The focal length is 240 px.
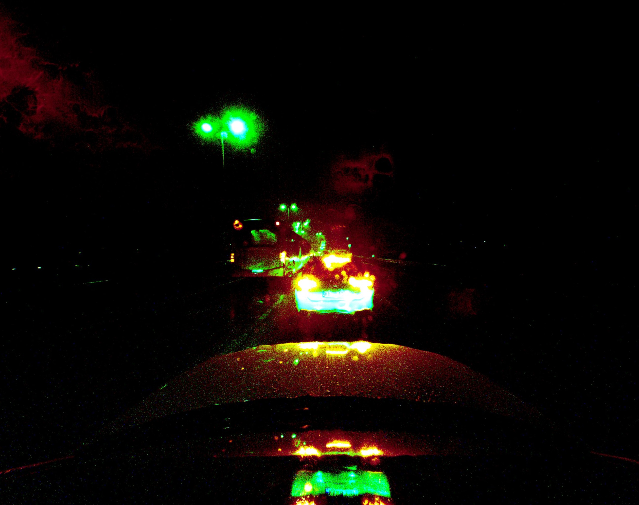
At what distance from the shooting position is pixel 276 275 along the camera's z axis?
10951 millimetres

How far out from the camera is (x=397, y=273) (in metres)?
15.7

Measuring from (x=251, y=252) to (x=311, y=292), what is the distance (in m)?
6.86

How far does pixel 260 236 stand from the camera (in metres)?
10.9

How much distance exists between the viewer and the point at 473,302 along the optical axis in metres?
6.97

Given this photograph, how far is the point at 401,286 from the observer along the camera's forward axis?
1006 centimetres

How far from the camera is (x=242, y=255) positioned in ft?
35.9

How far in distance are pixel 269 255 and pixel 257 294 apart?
72.2 inches

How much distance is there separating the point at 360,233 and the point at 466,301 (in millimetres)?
68017

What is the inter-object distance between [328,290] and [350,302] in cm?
50

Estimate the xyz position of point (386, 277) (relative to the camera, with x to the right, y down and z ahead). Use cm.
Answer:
(366, 151, 1402)

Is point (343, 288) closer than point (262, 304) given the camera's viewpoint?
Yes

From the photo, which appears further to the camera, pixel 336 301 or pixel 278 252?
pixel 278 252

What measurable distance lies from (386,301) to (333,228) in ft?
11.5

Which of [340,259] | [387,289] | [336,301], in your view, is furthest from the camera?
[387,289]

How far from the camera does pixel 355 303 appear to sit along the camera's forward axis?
4696 mm

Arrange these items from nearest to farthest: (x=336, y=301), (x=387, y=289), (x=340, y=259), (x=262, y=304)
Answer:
1. (x=336, y=301)
2. (x=340, y=259)
3. (x=387, y=289)
4. (x=262, y=304)

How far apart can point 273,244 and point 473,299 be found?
8.05m

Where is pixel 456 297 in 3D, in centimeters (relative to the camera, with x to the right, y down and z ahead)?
(427, 149, 772)

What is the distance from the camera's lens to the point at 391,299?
25.0ft

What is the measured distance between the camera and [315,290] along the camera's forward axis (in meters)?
4.85

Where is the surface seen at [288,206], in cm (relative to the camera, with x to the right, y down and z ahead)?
(-672, -837, 4559)

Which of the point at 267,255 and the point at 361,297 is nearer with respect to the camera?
the point at 361,297
